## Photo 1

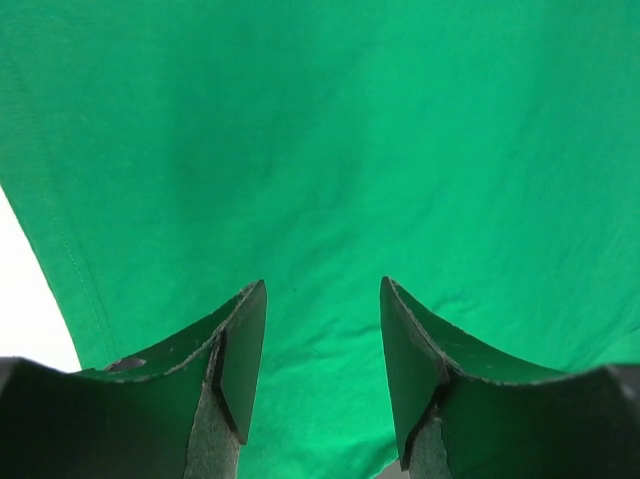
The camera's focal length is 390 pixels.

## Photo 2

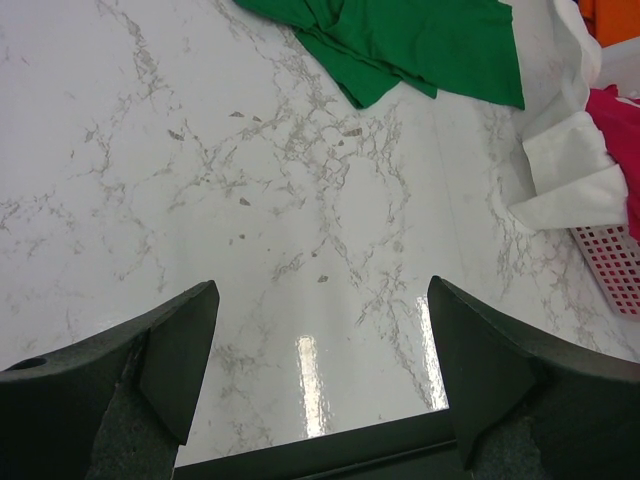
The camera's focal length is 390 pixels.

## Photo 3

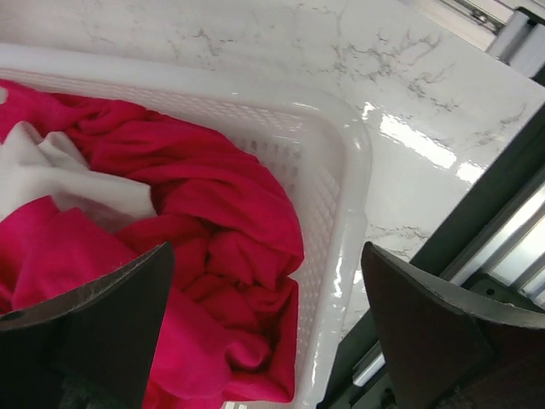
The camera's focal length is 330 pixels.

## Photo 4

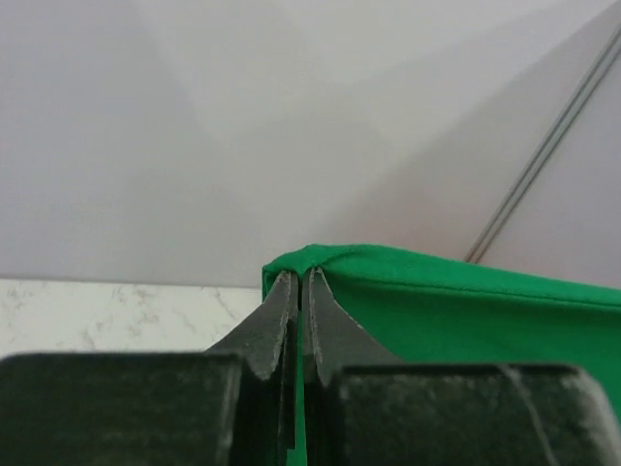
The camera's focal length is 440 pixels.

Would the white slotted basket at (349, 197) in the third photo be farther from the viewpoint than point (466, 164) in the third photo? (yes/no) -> no
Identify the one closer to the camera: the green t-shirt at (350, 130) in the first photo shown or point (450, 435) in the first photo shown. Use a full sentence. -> Of the green t-shirt at (350, 130) in the first photo shown and point (450, 435) in the first photo shown, the lower depth value goes to point (450, 435) in the first photo shown.
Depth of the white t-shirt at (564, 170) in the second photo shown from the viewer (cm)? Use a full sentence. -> In camera coordinates, the white t-shirt at (564, 170) in the second photo shown has a depth of 43.9cm.
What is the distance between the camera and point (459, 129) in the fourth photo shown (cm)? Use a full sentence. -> The depth of point (459, 129) in the fourth photo shown is 93.7cm.
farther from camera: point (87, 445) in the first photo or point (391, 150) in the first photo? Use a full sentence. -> For point (87, 445) in the first photo versus point (391, 150) in the first photo, the deeper object is point (391, 150) in the first photo.
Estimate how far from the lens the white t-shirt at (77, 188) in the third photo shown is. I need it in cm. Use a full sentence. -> From where the picture was taken, the white t-shirt at (77, 188) in the third photo shown is about 22.4cm away.
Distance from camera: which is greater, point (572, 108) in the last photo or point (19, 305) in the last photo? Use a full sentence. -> Measured from the camera, the farther of point (572, 108) in the last photo and point (19, 305) in the last photo is point (572, 108) in the last photo.
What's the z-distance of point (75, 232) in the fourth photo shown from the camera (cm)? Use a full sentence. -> The camera is separated from point (75, 232) in the fourth photo shown by 81.4cm.
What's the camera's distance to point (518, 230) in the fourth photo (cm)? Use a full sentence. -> From where the picture was taken, point (518, 230) in the fourth photo is about 109.8cm away.
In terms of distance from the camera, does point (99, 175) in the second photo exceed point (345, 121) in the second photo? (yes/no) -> no
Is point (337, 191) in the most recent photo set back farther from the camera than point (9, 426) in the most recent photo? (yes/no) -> yes
